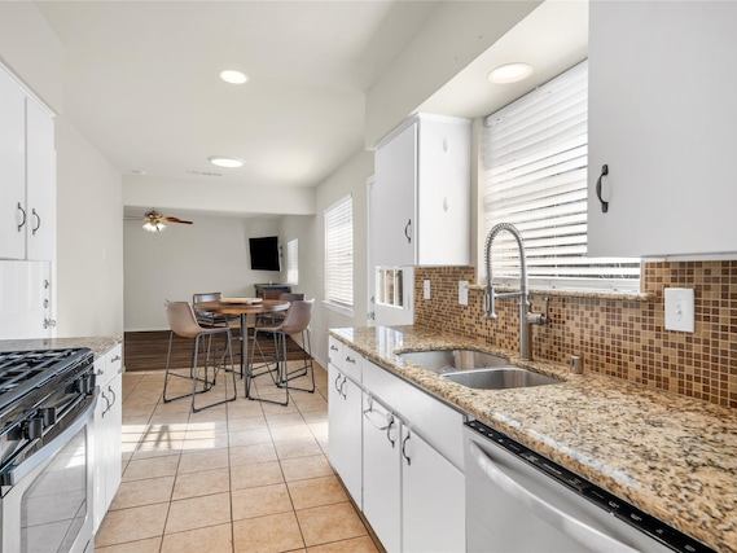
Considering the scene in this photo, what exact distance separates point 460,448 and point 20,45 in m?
2.38

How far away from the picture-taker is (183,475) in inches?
104

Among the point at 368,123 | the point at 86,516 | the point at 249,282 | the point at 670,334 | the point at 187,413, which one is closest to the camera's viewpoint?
the point at 670,334

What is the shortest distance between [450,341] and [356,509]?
40.6 inches

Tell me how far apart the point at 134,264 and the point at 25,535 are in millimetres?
8334

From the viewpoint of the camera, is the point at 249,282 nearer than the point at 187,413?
No

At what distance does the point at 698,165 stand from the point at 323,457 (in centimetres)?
268

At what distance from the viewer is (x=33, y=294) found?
2498 mm

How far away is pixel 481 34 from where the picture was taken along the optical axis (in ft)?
5.19

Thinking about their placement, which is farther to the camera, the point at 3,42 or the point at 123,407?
the point at 123,407

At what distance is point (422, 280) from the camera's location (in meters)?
2.83

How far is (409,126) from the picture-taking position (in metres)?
2.24

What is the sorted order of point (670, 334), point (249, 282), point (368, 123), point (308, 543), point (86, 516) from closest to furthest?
point (670, 334) → point (86, 516) → point (308, 543) → point (368, 123) → point (249, 282)

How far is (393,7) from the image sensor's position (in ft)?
6.31

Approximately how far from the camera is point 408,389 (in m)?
1.51

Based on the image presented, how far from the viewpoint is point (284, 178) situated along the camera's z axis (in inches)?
216

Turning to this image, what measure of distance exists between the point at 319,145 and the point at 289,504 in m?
3.10

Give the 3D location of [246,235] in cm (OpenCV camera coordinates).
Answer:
(-265, -91, 914)

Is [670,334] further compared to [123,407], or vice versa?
[123,407]

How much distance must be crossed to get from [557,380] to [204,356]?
18.2 ft

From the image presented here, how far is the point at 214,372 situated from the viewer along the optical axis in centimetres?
484

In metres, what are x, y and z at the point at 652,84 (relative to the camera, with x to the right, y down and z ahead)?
(0.66, -0.44, 0.97)

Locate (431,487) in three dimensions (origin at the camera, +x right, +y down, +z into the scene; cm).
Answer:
(21, 69, 136)
